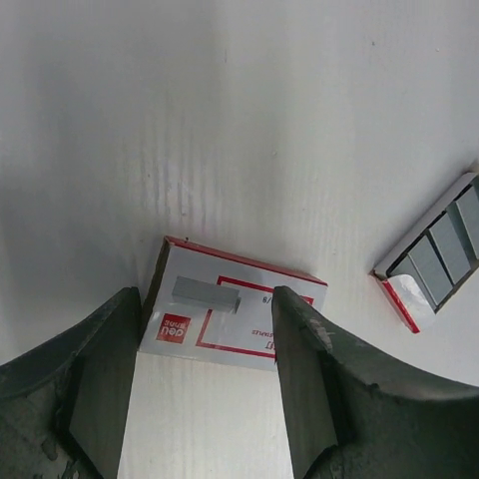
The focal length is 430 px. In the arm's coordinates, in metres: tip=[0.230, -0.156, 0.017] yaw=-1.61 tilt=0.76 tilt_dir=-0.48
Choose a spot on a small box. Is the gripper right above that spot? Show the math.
Small box: at (208, 303)
Going straight down, the gripper lands at: (200, 291)
Offset right in the image ~ 0.003 m
Offset up in the image ~ -0.005 m
Image right, in the arm's axes = (cos(yaw), sin(yaw)) = (cos(-1.61), sin(-1.61)) = (-0.039, -0.999)
Image up, in the arm's axes = (-sin(yaw), cos(yaw)) = (0.999, -0.039)
Move = offset right * image right + offset up * image up = 0.003 * (-0.039, -0.999) + (-0.005) * (0.999, -0.039) = (-0.005, -0.003) m
Target = tip + move = (0.230, -0.156) + (-0.005, -0.003) = (0.225, -0.159) m
Distance to move = sqrt((-0.005)**2 + (-0.003)**2) = 0.006 m
Lined up (within 0.02 m)? 0.006 < 0.02, so yes
